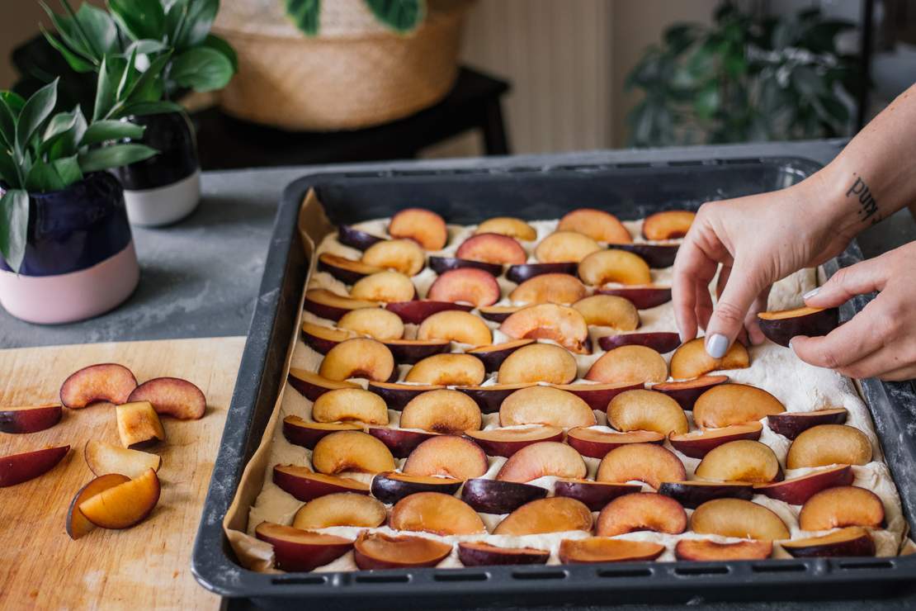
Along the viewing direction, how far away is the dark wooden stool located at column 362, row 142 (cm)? ~139.4cm
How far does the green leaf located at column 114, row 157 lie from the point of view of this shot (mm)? ~940mm
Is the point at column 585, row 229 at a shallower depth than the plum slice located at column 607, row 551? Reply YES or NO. NO
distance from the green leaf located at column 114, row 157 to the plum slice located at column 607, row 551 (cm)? ~43.8cm
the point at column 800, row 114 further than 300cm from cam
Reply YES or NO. NO
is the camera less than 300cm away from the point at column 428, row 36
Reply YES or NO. YES
